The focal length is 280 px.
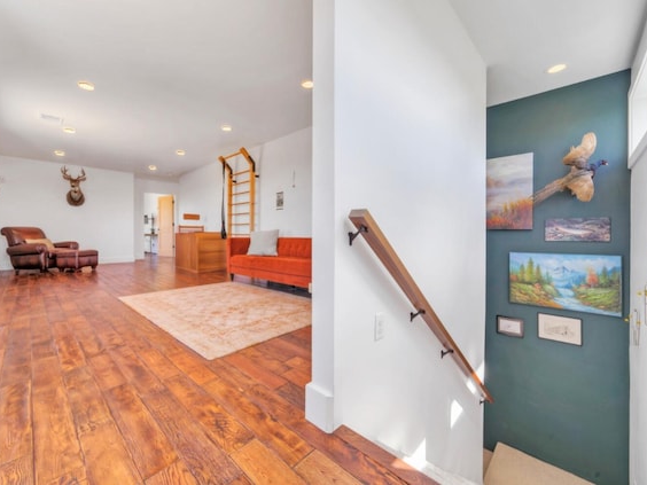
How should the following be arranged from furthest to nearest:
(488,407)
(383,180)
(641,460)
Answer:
(488,407)
(641,460)
(383,180)

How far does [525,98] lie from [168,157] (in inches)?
256

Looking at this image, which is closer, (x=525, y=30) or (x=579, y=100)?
(x=525, y=30)

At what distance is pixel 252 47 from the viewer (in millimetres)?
2533

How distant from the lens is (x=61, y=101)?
3418 mm

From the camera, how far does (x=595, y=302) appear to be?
2896mm

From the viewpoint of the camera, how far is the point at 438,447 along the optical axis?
6.80 ft

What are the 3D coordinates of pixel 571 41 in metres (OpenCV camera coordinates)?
(2.05, -1.66, 2.37)

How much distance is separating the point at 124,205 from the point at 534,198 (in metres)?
8.82

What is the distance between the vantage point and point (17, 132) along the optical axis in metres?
4.41

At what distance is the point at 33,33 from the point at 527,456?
6277 millimetres

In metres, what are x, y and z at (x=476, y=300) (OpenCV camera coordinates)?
(1.48, 0.57, 2.75)

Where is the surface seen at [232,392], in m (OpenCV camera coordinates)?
(-0.48, 0.78, 1.43)

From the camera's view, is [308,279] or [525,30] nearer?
[525,30]

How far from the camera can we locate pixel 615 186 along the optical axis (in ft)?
9.32

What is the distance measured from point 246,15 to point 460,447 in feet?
12.8

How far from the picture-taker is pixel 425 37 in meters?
1.81

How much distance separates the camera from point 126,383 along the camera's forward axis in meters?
1.47

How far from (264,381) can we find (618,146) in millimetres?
3881

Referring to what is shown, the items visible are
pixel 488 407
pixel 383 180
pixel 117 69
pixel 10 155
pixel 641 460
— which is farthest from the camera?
pixel 10 155

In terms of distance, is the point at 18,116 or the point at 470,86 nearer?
the point at 470,86

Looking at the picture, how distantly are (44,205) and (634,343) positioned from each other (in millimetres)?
10084

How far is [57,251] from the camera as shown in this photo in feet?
17.1
